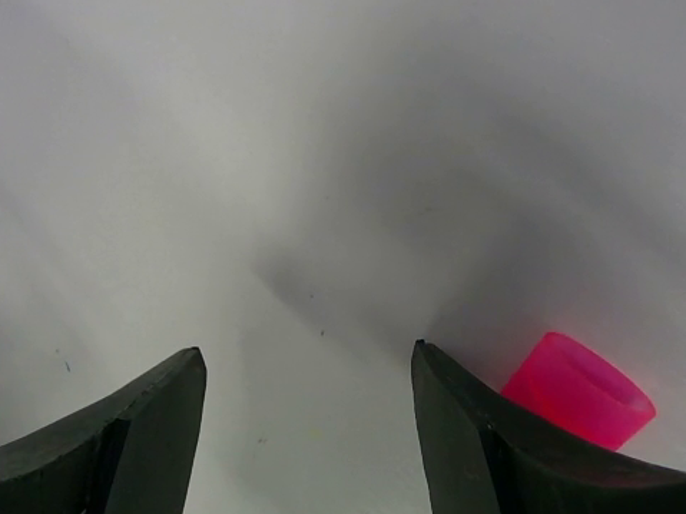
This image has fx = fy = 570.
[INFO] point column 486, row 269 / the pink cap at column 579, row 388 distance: 3.4 cm
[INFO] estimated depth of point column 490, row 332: 13.8 cm
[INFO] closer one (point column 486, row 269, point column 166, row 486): Point column 166, row 486
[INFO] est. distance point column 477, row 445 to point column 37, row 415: 25.2 cm
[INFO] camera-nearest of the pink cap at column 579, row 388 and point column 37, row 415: The pink cap at column 579, row 388
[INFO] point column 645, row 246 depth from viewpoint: 11.7 cm
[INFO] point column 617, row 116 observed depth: 11.6 cm
